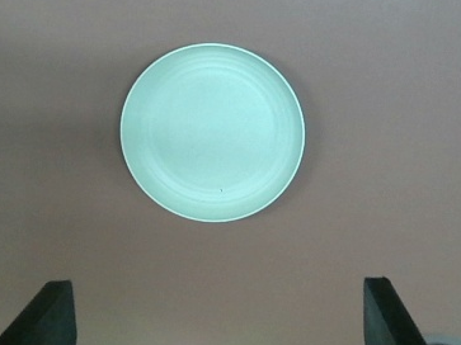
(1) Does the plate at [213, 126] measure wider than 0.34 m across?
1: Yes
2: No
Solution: 2
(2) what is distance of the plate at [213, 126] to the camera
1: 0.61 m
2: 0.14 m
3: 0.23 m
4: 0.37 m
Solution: 1
